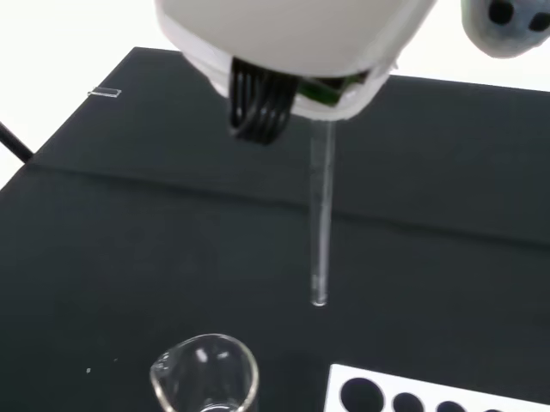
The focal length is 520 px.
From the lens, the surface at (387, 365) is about 475 millimeters away.
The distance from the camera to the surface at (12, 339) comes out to 495 millimeters.
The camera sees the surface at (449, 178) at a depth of 664 millimeters.
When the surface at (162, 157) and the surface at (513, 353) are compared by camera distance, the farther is the surface at (162, 157).
